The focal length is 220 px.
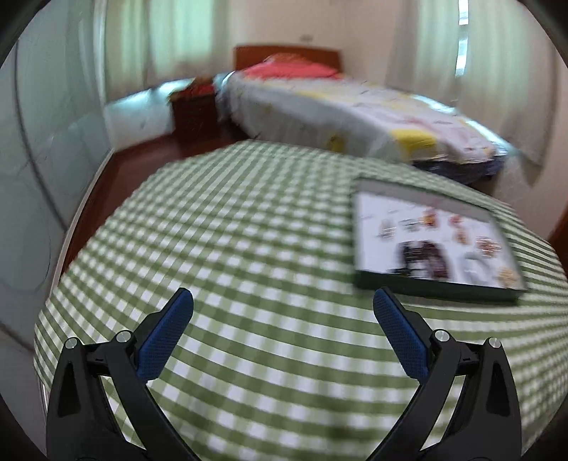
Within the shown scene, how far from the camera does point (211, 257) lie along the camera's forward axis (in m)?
0.267

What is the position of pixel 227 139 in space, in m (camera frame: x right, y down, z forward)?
(-0.536, -0.841, 1.898)

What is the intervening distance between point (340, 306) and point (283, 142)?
954 mm

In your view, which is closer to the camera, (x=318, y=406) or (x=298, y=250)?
(x=318, y=406)

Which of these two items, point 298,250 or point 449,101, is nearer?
point 298,250

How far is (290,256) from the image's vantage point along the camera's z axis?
10.73 inches

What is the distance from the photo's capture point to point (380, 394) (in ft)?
0.479

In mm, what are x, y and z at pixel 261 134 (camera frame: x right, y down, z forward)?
(-143, -586, 1267)

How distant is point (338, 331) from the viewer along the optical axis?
200 mm

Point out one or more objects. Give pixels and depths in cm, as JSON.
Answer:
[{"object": "pink pillow", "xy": [287, 69], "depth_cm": 164.2}, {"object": "bed", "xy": [355, 117], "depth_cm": 57.5}, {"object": "tray", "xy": [426, 287], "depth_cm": 20.8}, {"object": "dark wooden nightstand", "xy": [193, 110], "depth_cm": 165.1}]

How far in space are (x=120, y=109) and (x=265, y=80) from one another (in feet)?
5.013

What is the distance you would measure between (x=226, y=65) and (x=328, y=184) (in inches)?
84.10

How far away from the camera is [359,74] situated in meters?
2.012

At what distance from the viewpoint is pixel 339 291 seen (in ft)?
0.769

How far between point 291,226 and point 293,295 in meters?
0.113

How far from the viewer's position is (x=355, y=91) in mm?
1118

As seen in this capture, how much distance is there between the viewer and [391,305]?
0.090 metres

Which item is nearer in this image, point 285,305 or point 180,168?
point 285,305
